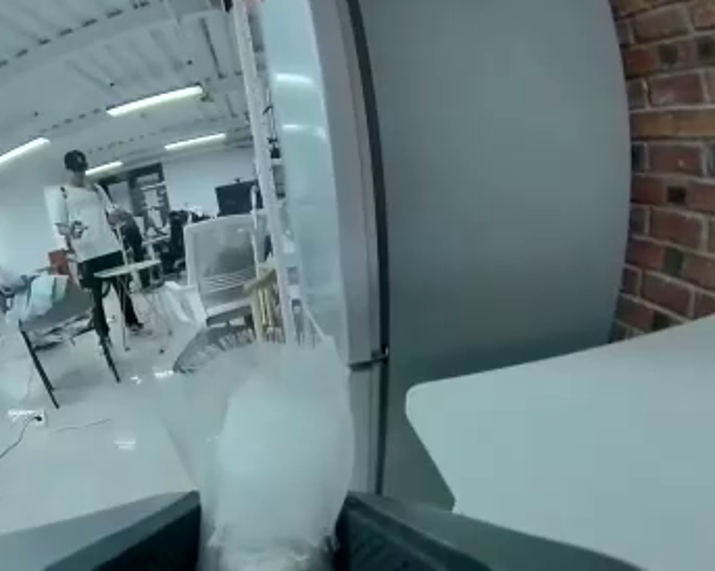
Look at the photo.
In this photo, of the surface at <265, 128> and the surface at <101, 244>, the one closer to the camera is the surface at <265, 128>.
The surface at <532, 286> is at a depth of 471mm.
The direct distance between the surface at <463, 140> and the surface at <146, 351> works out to 2425mm.
